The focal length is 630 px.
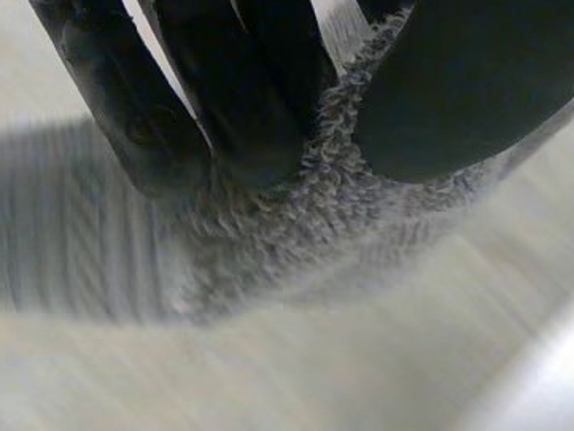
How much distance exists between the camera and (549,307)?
2.101 ft

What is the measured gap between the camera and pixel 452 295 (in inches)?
25.15

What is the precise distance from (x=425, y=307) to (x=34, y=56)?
0.474m

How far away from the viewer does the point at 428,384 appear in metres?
0.632

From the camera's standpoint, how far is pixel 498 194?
648mm

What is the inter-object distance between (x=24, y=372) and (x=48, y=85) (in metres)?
0.284

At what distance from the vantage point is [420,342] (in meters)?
0.635

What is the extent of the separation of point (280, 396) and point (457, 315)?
0.646 ft

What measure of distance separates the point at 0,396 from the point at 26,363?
0.038 metres

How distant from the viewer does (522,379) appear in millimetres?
635

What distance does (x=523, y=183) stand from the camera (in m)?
0.649

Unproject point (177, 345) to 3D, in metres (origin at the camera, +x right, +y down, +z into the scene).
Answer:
(-0.107, 0.128, 0.628)

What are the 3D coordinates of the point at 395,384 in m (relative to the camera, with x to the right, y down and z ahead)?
(0.110, 0.170, 0.631)

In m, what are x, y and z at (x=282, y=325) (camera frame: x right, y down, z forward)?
(-0.004, 0.109, 0.632)

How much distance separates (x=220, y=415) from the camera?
62.5cm

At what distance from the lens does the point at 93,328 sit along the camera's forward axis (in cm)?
62.6
